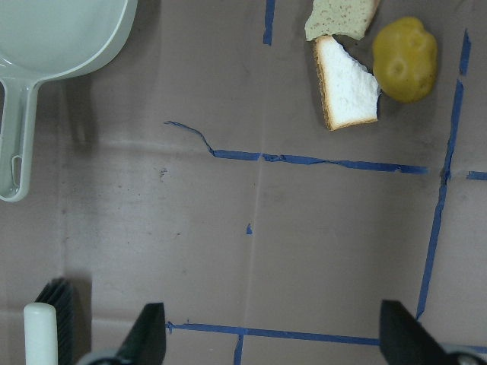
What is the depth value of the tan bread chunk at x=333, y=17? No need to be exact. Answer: 407 mm.
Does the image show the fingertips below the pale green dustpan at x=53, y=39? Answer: Yes.
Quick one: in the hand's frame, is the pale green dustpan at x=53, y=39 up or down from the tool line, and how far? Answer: Up by 199 mm.
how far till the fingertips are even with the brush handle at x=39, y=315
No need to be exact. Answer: 247 mm.
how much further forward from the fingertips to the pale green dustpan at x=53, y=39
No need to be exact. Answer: 288 mm.
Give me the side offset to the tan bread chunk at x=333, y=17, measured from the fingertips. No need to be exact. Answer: Right by 89 mm.
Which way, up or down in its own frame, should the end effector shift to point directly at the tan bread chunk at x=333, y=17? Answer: Up.
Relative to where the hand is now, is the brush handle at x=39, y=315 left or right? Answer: Left.
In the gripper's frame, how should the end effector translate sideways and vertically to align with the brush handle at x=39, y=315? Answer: Left by 258 mm, then down by 129 mm.
